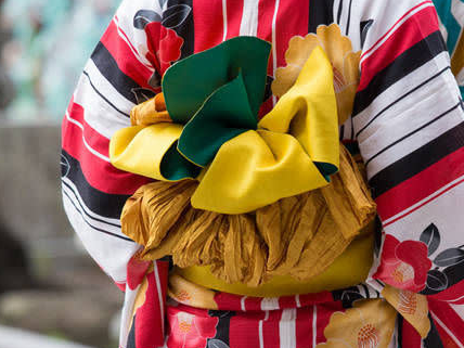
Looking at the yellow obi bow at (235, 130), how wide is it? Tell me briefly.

Side to side, the width of the yellow obi bow at (235, 130) is about 0.30 metres.

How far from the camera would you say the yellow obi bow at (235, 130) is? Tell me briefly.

The yellow obi bow at (235, 130) has a depth from the camera of 1.91 metres.

